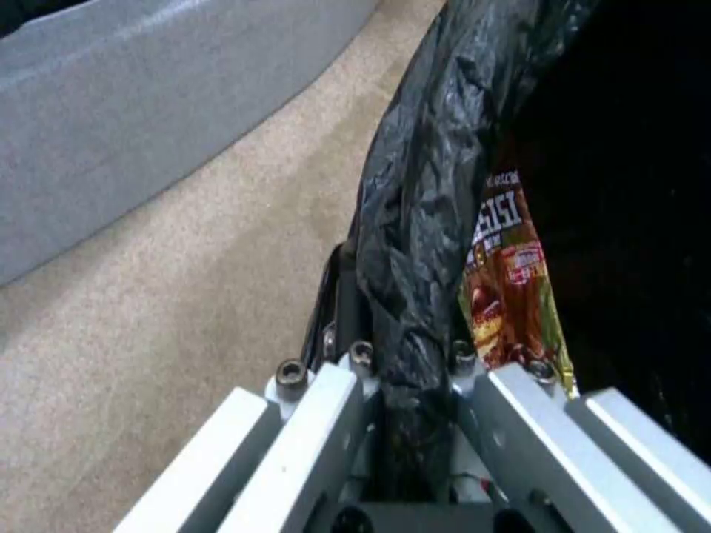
additional distance the surface at <143, 233> beyond the surface at <67, 194> (mm)	70
the surface at <124, 115> distance from viewpoint (mm)	394
measured depth of the surface at <284, 221> (mm)	507
sensor-to-surface at <206, 198> distance (mm)	502
measured distance the surface at <284, 221> to the surface at <206, 198> (mm)	111
the surface at <91, 150> z-depth (mm)	389
